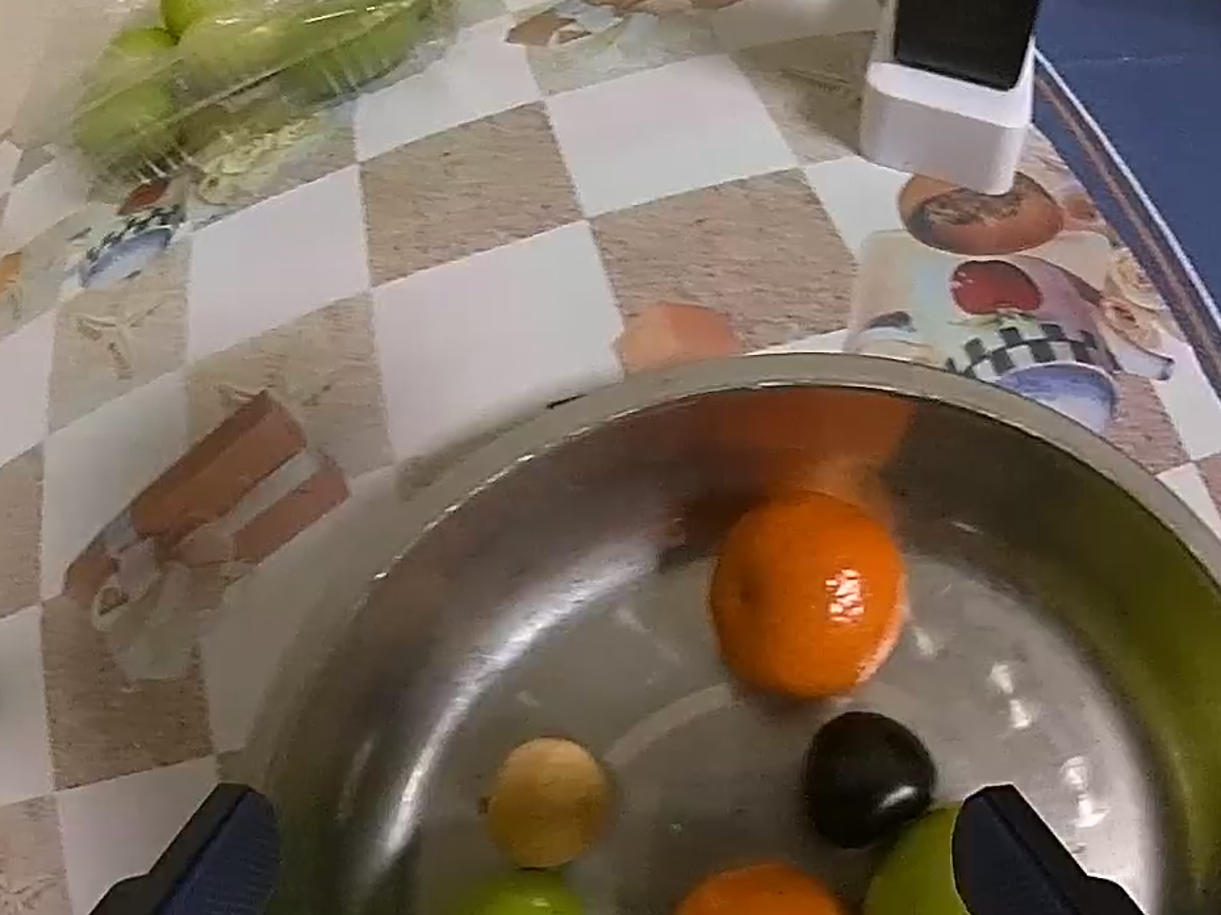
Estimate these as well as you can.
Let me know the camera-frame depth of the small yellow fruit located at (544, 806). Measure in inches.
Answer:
about 6.1in
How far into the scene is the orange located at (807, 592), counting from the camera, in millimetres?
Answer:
about 144mm
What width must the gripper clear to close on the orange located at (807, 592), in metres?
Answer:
about 0.038m
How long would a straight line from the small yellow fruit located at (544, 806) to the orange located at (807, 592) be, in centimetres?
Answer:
about 6.6cm
